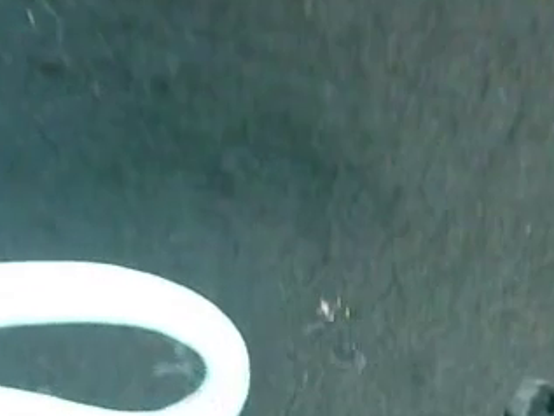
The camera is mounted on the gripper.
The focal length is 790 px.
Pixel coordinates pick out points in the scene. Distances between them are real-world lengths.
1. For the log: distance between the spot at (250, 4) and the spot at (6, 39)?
2.2 inches
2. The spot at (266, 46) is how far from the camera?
7.3 inches
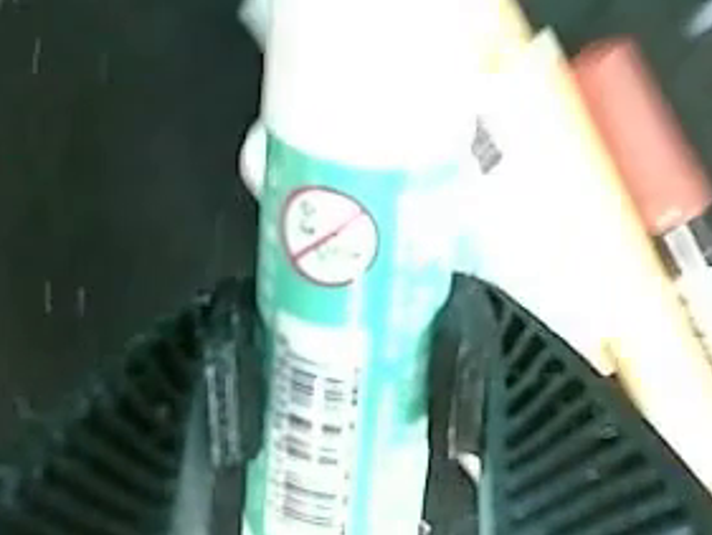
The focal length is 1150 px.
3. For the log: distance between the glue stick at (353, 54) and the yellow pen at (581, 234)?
2.4 inches
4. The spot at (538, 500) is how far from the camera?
4.0 inches
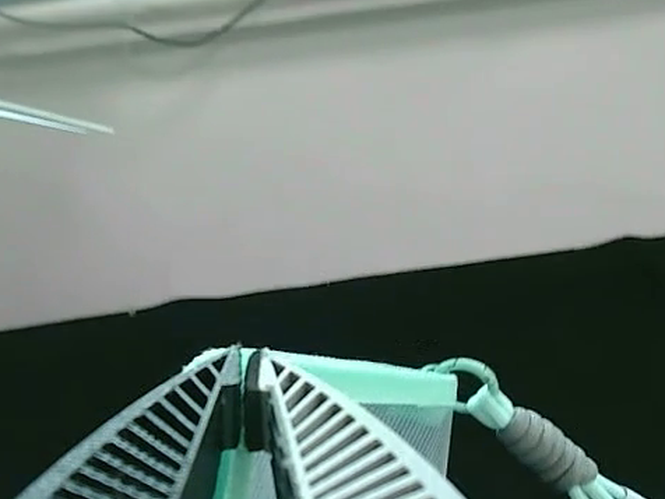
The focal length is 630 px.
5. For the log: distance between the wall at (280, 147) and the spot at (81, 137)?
6.4 inches
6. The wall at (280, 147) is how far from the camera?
21.1 inches
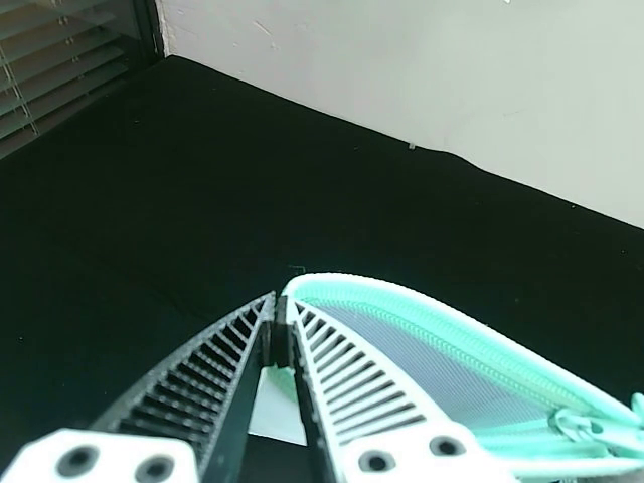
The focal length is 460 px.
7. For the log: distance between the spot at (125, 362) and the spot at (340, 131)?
12.4 inches
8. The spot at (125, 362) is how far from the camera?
13.7 inches
